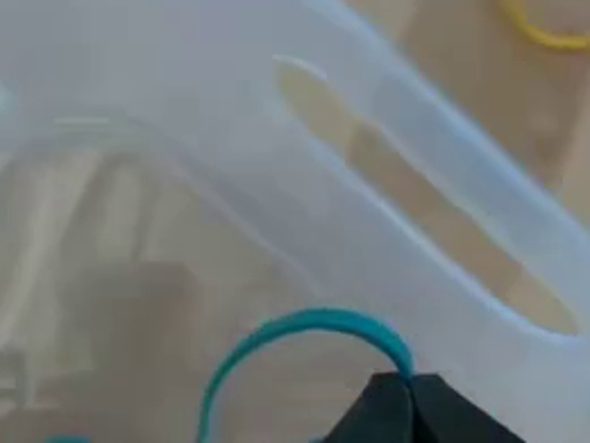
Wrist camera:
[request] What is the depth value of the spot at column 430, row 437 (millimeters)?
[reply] Somewhere near 82 mm.
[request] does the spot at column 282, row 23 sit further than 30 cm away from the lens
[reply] No
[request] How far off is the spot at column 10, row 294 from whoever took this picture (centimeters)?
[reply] 13.9 cm.
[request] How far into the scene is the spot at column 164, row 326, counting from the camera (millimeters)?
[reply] 144 mm or so.
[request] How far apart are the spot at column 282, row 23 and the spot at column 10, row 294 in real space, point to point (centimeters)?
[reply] It's about 7.6 cm.
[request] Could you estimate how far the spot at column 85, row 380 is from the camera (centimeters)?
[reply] The spot at column 85, row 380 sits about 14.0 cm away.
